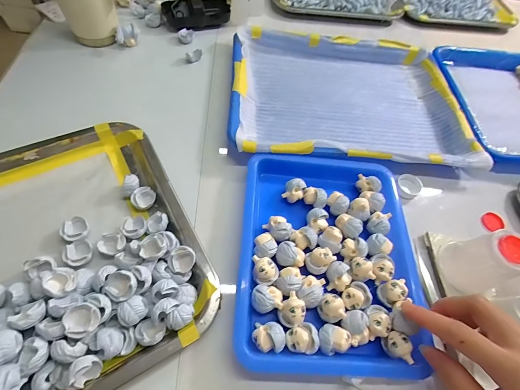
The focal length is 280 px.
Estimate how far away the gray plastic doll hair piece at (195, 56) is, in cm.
43.0
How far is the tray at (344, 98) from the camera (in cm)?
40.8
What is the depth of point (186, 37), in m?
0.447
